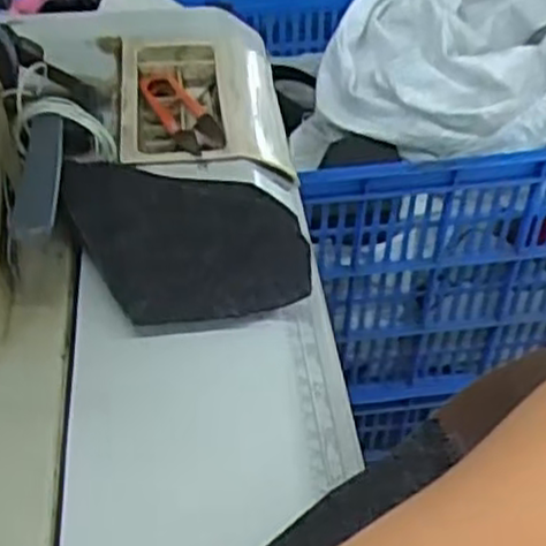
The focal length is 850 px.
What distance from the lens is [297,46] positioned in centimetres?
102.5

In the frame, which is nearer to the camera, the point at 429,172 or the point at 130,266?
the point at 130,266

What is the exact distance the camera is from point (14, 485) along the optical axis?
320 mm

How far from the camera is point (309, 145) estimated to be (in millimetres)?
862

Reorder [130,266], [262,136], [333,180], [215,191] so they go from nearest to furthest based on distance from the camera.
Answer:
[130,266] → [215,191] → [262,136] → [333,180]

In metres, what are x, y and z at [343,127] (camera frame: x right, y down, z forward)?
(0.066, -0.136, 0.821)

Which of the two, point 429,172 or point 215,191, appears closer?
point 215,191

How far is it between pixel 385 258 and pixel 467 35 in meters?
0.23

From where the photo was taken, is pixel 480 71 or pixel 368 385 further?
pixel 368 385

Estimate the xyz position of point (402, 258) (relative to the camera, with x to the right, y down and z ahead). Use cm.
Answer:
(11.9, -1.2, 79.7)

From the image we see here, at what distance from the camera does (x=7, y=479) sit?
12.71 inches

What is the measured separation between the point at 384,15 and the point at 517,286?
289 mm

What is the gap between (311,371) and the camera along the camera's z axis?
0.38m

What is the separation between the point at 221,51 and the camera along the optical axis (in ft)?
1.84

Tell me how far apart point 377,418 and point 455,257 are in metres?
0.23

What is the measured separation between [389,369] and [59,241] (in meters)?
0.55

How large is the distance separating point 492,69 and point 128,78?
377 millimetres

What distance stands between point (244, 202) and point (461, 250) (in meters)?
0.43

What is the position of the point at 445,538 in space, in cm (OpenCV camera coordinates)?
(4.6, 7.2, 22.8)

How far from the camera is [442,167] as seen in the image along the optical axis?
73.3 cm

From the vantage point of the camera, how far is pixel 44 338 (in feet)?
1.24

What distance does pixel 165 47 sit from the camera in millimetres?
571

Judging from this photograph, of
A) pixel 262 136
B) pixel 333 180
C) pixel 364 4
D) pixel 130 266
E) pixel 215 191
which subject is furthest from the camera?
pixel 364 4
